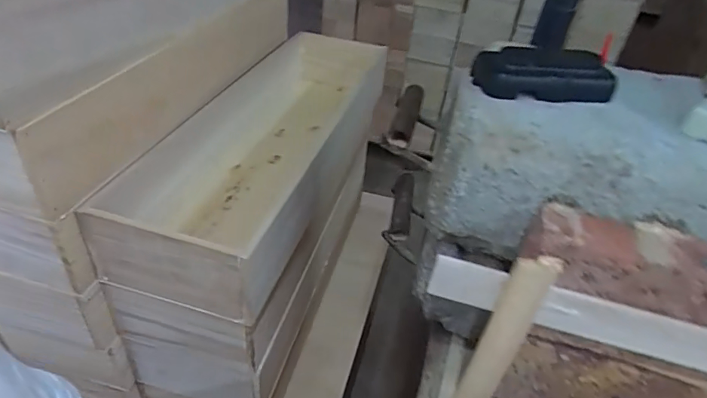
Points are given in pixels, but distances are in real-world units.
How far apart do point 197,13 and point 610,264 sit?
0.486m

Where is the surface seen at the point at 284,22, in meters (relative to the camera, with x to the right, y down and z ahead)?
(-0.115, -0.293, 0.767)

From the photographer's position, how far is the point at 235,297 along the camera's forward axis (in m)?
0.411

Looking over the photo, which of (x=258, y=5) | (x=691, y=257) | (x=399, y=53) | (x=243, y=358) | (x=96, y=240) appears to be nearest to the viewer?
(x=691, y=257)

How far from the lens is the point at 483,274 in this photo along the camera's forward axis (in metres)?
0.340

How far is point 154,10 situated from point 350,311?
531 mm

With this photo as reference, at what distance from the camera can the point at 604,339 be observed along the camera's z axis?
0.345 metres

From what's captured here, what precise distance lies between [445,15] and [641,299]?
4.545 ft

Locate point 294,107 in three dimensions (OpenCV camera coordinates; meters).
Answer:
(-0.102, -0.159, 0.798)

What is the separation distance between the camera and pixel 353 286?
828mm

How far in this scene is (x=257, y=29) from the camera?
0.667m

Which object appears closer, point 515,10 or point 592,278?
point 592,278

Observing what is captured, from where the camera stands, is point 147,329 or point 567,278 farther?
point 147,329

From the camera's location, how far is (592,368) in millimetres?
380

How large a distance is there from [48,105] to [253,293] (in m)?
0.219

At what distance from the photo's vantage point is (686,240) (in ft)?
1.055

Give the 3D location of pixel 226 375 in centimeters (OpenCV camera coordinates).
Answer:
(-14.0, 19.4, 50.7)

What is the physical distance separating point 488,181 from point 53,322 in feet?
1.536

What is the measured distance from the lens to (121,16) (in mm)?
408

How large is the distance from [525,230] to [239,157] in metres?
0.413

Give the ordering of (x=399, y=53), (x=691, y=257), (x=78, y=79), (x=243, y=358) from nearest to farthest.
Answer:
(x=691, y=257) < (x=78, y=79) < (x=243, y=358) < (x=399, y=53)

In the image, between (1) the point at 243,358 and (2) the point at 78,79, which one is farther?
(1) the point at 243,358

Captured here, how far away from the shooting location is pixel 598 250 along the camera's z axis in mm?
311
